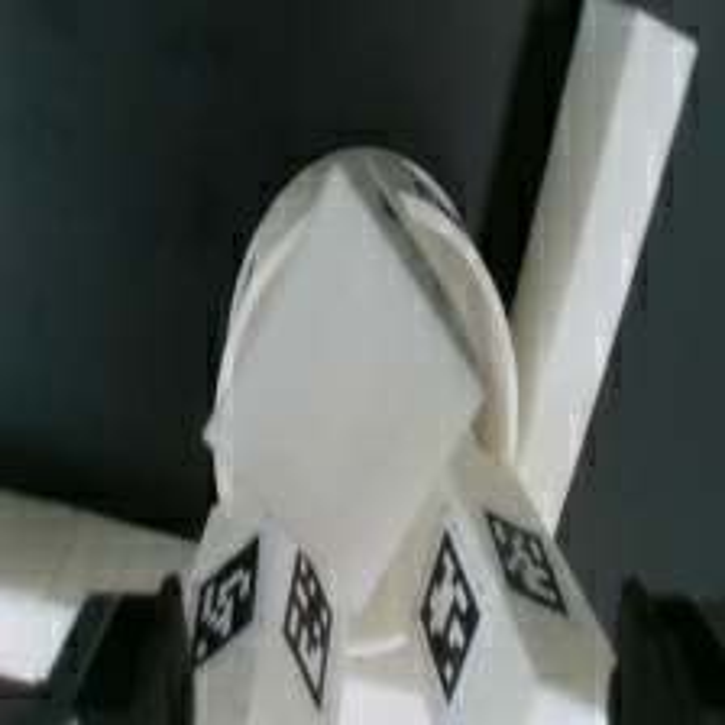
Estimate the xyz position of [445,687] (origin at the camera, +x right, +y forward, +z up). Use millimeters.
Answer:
(22, 147, -54)

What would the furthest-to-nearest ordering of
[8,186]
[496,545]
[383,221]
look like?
[8,186] → [496,545] → [383,221]

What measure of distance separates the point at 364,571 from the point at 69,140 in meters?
0.133

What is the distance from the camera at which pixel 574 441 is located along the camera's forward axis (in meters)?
0.178

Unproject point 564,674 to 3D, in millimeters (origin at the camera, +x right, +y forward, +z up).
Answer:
(48, 125, -44)

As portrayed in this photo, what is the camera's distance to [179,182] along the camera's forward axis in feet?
0.563

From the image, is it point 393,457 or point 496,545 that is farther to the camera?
point 496,545

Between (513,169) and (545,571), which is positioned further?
(513,169)

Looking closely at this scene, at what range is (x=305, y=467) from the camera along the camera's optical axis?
0.293 ft

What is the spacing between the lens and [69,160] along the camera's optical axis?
0.544ft

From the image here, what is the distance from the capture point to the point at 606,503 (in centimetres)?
22.7

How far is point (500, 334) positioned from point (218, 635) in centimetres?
9.9

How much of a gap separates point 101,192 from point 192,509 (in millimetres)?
76

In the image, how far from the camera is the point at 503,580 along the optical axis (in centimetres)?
13.7

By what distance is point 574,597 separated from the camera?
0.147m

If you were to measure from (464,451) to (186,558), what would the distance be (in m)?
0.112

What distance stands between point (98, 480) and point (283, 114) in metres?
0.107

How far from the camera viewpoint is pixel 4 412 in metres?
0.185

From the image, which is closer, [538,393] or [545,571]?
[545,571]

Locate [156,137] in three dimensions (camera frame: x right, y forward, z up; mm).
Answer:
(-69, 167, 40)

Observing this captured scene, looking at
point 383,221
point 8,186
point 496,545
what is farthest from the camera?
point 8,186

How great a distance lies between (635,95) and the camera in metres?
0.149
